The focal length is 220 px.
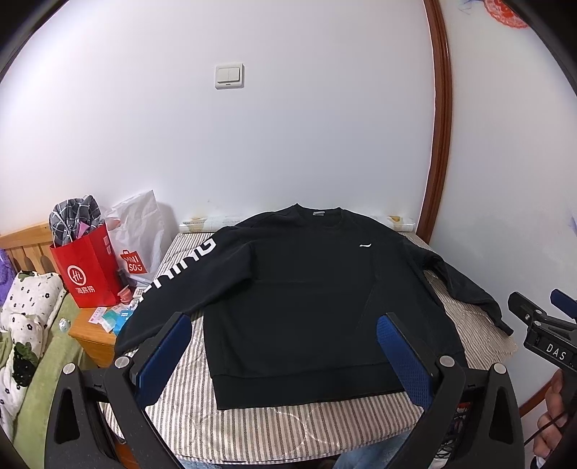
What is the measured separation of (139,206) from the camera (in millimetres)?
636

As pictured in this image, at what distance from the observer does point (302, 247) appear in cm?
65.2

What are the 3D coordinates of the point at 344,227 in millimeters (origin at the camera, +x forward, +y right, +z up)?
(748, 212, 66)

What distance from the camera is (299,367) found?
0.330m

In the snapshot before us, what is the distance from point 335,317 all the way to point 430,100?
96.9cm

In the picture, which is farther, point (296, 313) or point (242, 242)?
point (242, 242)

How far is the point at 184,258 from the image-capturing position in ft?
1.917

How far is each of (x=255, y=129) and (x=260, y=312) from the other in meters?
0.584

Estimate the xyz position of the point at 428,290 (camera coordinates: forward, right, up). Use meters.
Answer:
(0.450, 0.352, -0.104)

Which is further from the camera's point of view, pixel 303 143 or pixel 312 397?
pixel 303 143

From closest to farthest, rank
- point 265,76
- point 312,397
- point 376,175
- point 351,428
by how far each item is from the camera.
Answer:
point 351,428, point 312,397, point 265,76, point 376,175

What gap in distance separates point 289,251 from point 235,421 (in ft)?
1.504

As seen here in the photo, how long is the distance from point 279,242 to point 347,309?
0.306 m

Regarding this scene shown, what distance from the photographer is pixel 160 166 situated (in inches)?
27.26

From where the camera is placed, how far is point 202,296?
460 millimetres

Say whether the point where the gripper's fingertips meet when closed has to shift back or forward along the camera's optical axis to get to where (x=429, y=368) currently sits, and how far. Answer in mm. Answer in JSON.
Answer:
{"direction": "back", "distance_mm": 71}

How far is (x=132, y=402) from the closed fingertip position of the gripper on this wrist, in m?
0.099

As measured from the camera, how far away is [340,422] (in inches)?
9.49

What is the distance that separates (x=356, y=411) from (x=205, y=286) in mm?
400

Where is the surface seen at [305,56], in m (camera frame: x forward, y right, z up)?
(0.574, 0.084, 0.669)

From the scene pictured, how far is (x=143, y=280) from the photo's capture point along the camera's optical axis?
0.703 m

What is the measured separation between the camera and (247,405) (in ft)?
0.888

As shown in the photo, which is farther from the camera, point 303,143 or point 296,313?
point 303,143

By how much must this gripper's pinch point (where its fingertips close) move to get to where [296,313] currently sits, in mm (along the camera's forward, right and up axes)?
(306, 28, -99)

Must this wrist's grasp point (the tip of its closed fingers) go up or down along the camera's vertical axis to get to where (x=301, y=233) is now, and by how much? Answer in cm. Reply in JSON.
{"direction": "up", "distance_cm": 7.7}

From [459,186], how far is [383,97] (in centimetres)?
48.2

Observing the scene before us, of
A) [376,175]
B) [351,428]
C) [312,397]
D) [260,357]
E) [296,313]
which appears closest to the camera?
[351,428]
